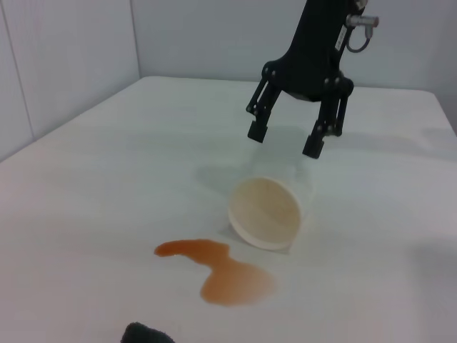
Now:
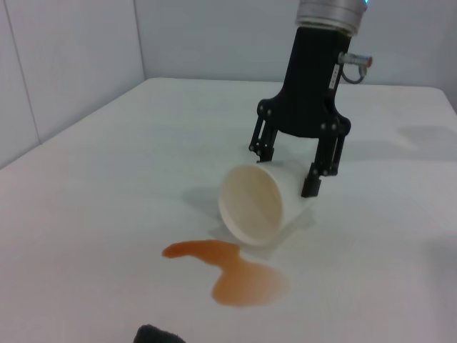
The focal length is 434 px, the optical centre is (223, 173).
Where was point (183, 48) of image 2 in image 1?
[179, 47]
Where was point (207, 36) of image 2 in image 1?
[203, 36]
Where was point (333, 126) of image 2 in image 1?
moved
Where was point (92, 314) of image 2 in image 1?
[81, 311]
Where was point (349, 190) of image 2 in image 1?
[340, 192]
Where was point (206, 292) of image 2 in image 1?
[195, 291]
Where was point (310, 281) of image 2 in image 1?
[298, 281]
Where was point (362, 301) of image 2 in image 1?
[348, 302]
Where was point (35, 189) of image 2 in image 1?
[28, 185]
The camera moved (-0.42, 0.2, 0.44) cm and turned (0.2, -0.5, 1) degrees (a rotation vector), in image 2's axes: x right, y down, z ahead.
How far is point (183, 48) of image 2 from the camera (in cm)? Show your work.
Match in image 1: (179, 47)
Lens distortion: small
Without the rotation = (179, 47) rotated by (-0.2, 0.5, -1) degrees = (181, 50)
Shift in x = 181 - 183 = -2 px, too small to triangulate
Estimated depth ≈ 90.4 cm
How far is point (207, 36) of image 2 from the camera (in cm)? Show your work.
Match in image 1: (203, 36)
Lens distortion: small
Without the rotation = (203, 36) rotated by (-0.2, 0.5, -1) degrees = (204, 38)
Shift in x = 204 - 207 = -3 px, too small to triangulate
Estimated depth ≈ 87.9 cm
